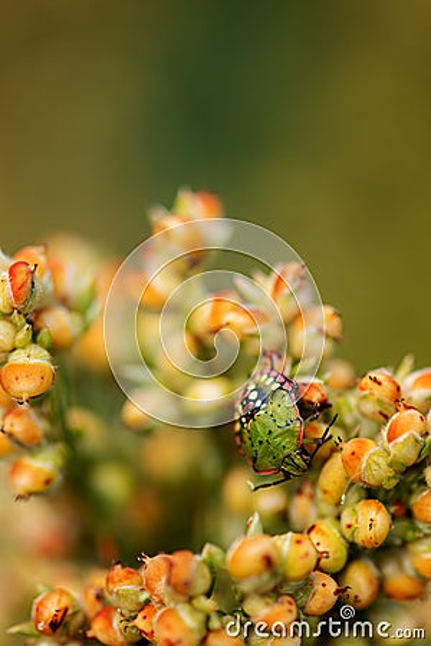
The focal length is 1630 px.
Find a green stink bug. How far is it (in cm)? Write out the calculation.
Location: (273, 427)
Edges: (269, 355), (285, 481)
Size in pixels = √((285 − 269)² + (481 − 355)²) = 127 px
Actual size ≈ 1.0 cm
Depth = focal length × actual size ÷ size in pixels = 1630 × 1.0 ÷ 127 = 12.8 cm
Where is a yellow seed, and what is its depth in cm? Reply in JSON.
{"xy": [332, 480], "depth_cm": 13.2}
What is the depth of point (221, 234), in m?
0.161
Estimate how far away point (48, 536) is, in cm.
16.2
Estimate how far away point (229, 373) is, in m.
0.152
